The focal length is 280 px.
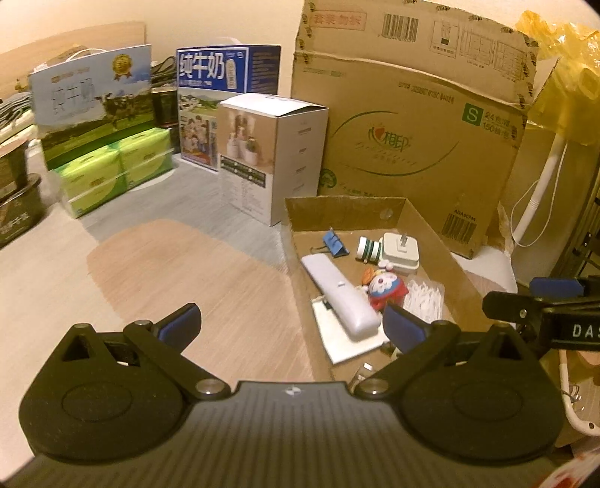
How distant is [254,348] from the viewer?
0.284 meters

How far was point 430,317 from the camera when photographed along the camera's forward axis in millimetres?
299

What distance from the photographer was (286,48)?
95.9cm

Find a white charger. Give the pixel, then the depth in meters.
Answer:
(399, 250), 0.384 meters

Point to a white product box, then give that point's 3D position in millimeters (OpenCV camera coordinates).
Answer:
(270,158), at (-31, -113, 385)

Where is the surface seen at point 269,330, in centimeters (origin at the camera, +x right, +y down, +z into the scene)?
(-2.6, 10.4, 30.3)

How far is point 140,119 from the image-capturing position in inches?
20.18

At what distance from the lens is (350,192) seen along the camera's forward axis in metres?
0.501

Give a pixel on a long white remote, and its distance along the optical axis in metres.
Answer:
[339,291], 0.322 metres

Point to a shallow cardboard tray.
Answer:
(435, 233)

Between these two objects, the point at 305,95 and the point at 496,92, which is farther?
the point at 305,95

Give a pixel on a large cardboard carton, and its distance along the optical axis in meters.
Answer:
(413, 131), 0.380 meters

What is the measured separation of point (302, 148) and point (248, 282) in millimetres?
222

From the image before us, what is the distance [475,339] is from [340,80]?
1.432ft

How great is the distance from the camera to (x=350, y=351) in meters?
0.282

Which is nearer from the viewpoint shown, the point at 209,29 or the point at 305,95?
the point at 305,95

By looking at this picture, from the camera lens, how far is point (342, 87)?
40.5cm

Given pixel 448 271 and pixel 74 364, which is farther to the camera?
pixel 448 271

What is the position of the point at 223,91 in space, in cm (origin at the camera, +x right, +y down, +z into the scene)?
(-13.1, -27.9, 47.2)

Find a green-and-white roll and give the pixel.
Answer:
(368, 249)

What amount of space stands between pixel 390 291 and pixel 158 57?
1822mm

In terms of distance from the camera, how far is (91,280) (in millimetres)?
320

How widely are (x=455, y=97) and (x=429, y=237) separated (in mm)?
215
